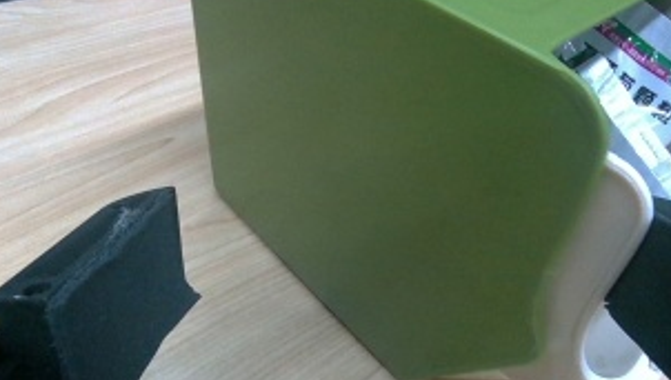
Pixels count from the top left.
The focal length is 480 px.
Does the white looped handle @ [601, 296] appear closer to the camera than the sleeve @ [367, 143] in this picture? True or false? true
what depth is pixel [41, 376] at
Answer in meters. 0.063
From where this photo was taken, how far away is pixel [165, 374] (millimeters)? 165
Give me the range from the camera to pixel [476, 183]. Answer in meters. 0.101
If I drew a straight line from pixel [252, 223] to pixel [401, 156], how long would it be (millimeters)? 107
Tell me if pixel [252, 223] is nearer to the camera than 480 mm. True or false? true
